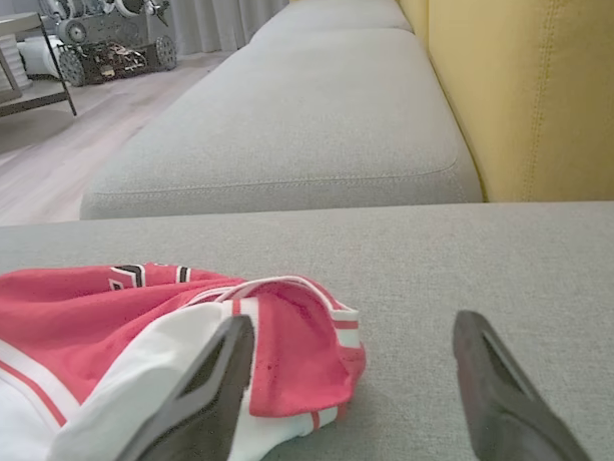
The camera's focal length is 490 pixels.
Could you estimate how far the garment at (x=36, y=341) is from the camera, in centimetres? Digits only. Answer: 29.6
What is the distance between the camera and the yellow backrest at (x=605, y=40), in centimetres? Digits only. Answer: 48.0
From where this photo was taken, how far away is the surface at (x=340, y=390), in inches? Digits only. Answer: 8.1
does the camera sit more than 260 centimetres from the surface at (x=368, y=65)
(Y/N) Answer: N
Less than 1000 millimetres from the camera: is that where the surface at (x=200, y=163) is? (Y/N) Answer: Y
